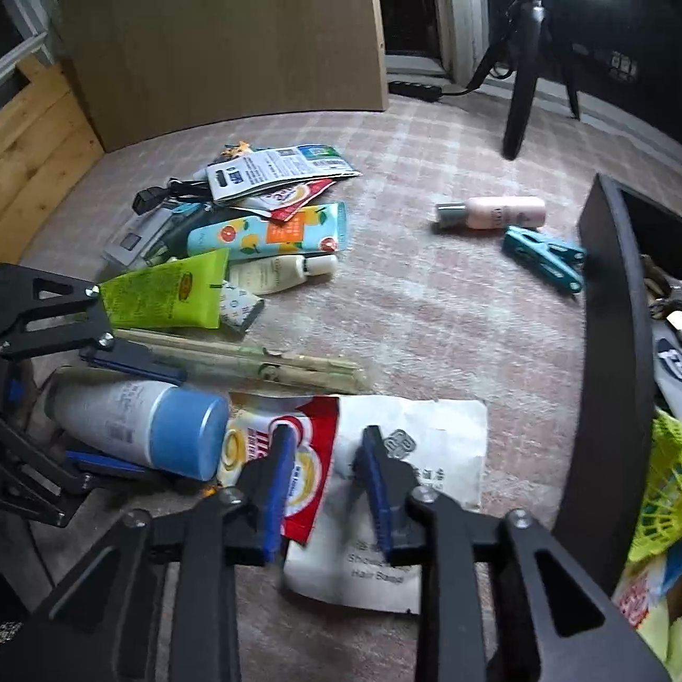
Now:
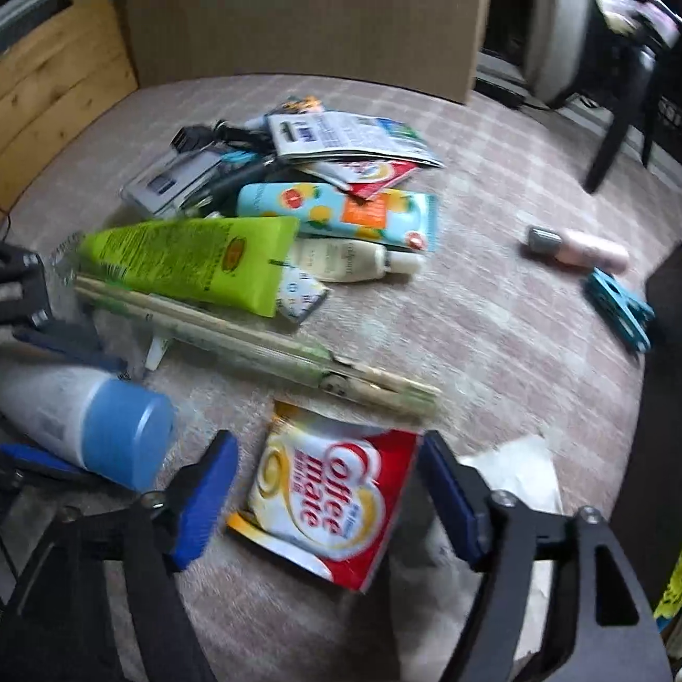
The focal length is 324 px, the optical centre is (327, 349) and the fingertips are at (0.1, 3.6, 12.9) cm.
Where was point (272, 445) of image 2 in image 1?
[230, 428]
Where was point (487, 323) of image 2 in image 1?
[403, 299]
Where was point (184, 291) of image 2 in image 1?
[155, 322]
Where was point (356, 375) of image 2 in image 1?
[285, 363]
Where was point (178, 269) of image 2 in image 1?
[148, 306]
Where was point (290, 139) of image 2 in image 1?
[223, 185]
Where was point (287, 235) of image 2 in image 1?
[221, 263]
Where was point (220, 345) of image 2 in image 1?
[183, 358]
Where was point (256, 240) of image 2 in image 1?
[200, 272]
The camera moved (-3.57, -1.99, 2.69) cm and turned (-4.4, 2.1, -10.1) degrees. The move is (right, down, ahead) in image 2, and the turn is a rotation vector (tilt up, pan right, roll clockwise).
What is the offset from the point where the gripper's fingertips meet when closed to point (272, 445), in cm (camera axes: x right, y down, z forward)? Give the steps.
In image 1: (230, 428)
Lens distortion: small
Corrected for the turn = (230, 428) rotated by (4.4, -2.1, 10.1) degrees = (208, 384)
Shift in x = 208 - 272 = -64 px
Pixels from centre = 208 - 327 = -119 px
Depth = (focal length × move right - pixels from centre × move ahead) / shift = (324 × (-3.57) - (-119) × 2.69) / (-64) = (-1156.68 - (-320.11)) / (-64) = -836.57 / (-64) = 13.1 cm
Right of the camera = (x - centre x) × depth / focal length = (272 - 327) × 13.1 / 324 = -2.2 cm
Down from the camera = (y - centre y) × depth / focal length = (445 - 349) × 13.1 / 324 = 3.9 cm
Offset = (right, down, depth) - fingertips = (-2.2, 3.9, 13.1) - (0.1, 3.6, 12.9) = (-2.3, 0.3, 0.2) cm
Would the fingertips close on that exact spot? maybe
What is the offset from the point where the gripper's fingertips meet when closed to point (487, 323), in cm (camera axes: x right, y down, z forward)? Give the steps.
In image 1: (403, 299)
Lens distortion: too large to triangulate
Depth by eye ≈ 13.7 cm
Right of the camera ≈ 7.4 cm
Down from the camera ≈ -1.2 cm
Offset = (right, down, depth) - fingertips = (7.4, -1.2, 13.7) - (0.1, 3.6, 12.9) = (7.3, -4.8, 0.8) cm
Would the fingertips close on that exact spot? no
